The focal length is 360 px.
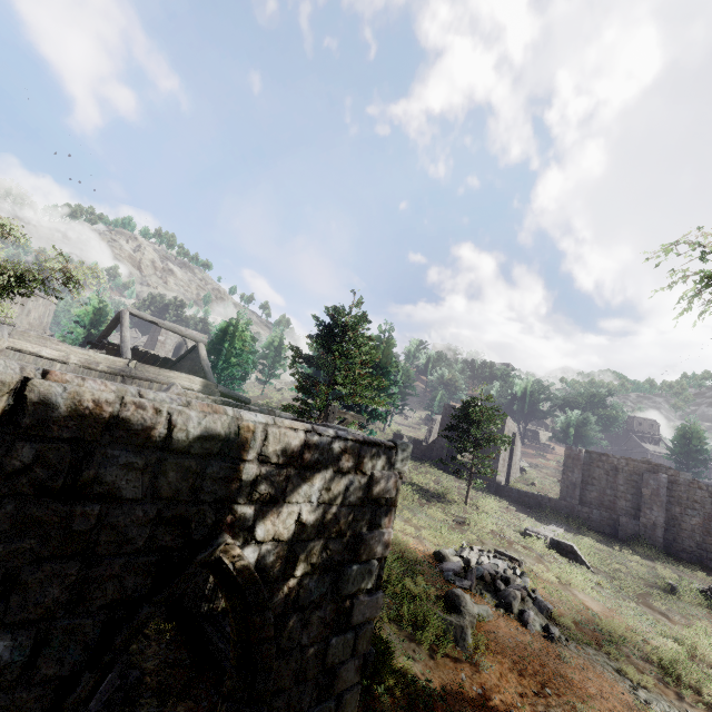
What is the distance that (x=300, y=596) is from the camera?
425 cm

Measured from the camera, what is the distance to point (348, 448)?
4.76 m

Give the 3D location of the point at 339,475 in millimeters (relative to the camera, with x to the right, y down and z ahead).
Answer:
(-211, 1563, 4652)

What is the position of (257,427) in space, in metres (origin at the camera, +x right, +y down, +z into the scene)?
(-1.03, 0.75, 3.73)

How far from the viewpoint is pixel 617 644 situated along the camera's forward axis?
11.9m

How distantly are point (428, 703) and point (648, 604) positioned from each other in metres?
16.1

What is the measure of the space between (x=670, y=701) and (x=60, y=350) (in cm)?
2449

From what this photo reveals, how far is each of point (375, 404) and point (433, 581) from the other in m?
9.48

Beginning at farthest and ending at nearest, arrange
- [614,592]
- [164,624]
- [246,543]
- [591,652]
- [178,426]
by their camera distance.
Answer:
[614,592], [591,652], [164,624], [246,543], [178,426]

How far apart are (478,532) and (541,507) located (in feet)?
42.1

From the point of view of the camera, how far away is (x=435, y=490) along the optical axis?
82.6 ft

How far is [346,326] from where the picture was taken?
20594 millimetres

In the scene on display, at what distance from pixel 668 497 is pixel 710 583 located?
5523mm

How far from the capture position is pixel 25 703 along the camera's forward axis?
8.10 ft

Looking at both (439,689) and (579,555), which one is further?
(579,555)

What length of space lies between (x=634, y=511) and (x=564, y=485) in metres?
4.48

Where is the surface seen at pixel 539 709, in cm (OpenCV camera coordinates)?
(400, 772, 778)

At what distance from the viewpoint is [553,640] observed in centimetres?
1049

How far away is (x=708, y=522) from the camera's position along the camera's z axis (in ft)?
76.5

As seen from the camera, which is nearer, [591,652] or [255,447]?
[255,447]

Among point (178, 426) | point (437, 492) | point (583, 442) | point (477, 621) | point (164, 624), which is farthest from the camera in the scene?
point (583, 442)

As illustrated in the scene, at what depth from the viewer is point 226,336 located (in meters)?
32.1

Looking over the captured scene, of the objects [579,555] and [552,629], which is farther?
[579,555]
